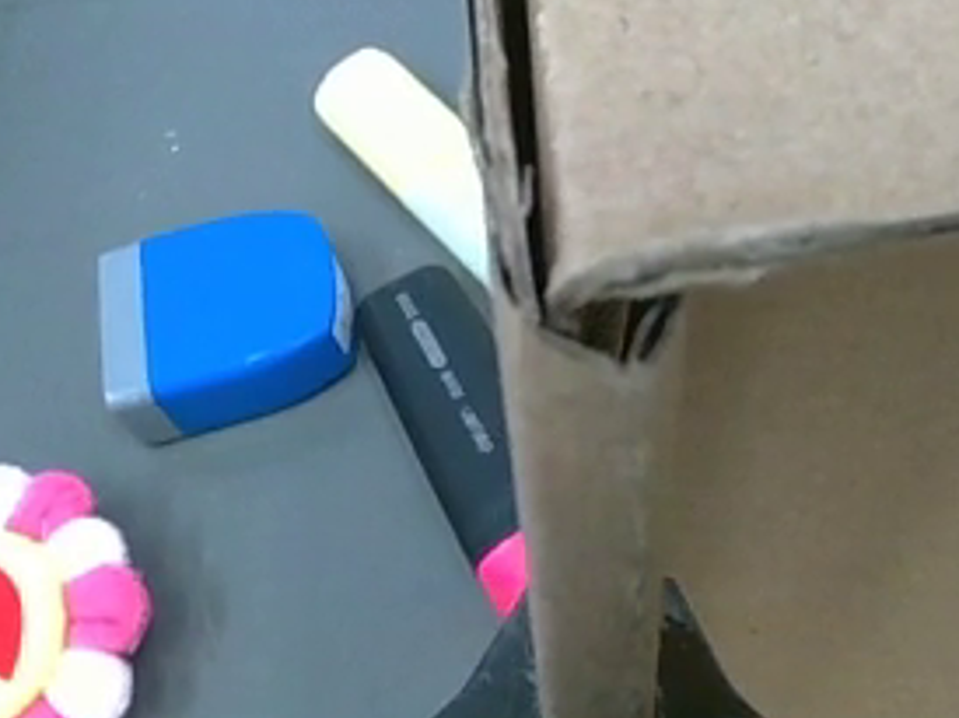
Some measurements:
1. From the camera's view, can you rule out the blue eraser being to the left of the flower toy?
yes
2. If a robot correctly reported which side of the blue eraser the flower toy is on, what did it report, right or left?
left
